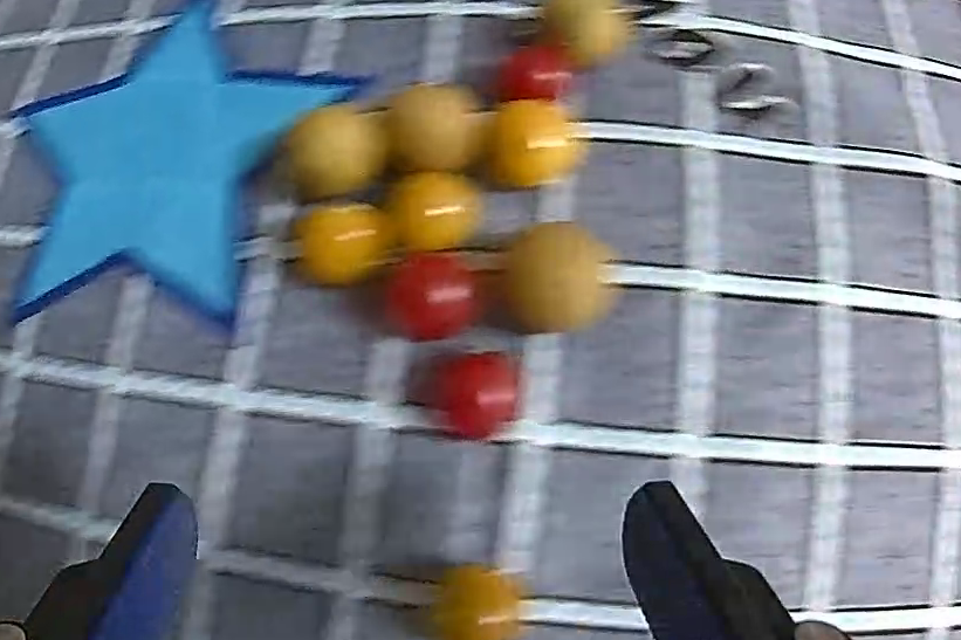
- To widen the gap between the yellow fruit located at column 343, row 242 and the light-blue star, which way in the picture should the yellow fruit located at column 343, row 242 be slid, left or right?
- right
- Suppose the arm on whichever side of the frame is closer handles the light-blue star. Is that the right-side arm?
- no
